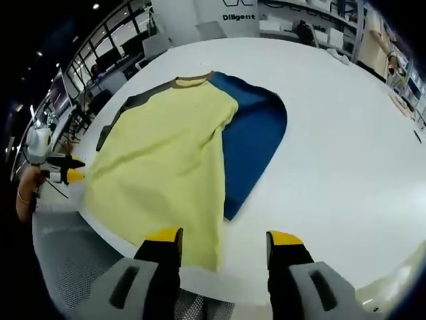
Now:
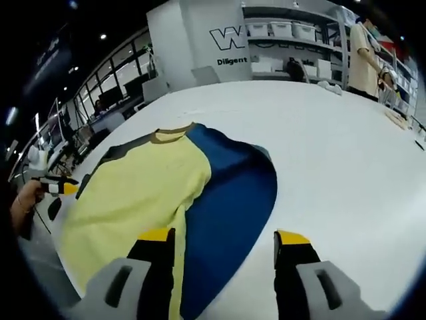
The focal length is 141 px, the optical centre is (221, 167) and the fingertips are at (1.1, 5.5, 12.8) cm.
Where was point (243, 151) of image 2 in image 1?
[261, 94]
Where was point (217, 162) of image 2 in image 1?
[241, 101]
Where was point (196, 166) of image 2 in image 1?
[223, 103]
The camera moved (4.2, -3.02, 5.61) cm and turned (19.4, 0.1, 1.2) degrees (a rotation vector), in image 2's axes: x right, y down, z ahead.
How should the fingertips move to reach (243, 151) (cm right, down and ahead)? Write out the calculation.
Match in image 1: (261, 94)
Lens distortion: too large to triangulate
Depth ≈ 21.4 cm
Right of the camera = (x - centre x) × depth / focal length = (243 - 221) × 21.4 / 141 = 3.3 cm
Down from the camera = (y - centre y) × depth / focal length = (151 - 167) × 21.4 / 141 = -2.4 cm
From the fingertips = (right, down, depth) - fingertips = (3.3, -2.4, 21.4) - (1.1, 5.5, 12.8) = (2.2, -7.9, 8.6) cm
Between the fingers? no
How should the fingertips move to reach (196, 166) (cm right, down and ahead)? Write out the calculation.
Match in image 1: (223, 103)
Lens distortion: small
With the camera's turn undone = (223, 103) rotated by (-19.4, -0.1, -1.2) degrees = (222, 155)
Shift in x = 222 - 196 = 26 px
Pixels from centre = 222 - 221 = 1 px
Depth = (focal length × move right - pixels from centre × move ahead) / shift = (141 × 4.2 - 1 × 5.61) / 26 = (592.2 - 5.61) / 26 = 586.59 / 26 = 22.6 cm
Right of the camera = (x - centre x) × depth / focal length = (196 - 221) × 22.6 / 141 = -4.0 cm
Down from the camera = (y - centre y) × depth / focal length = (166 - 167) × 22.6 / 141 = -0.2 cm
From the fingertips = (right, down, depth) - fingertips = (-4.0, -0.2, 22.6) - (1.1, 5.5, 12.8) = (-5.1, -5.7, 9.8) cm
Between the fingers? no
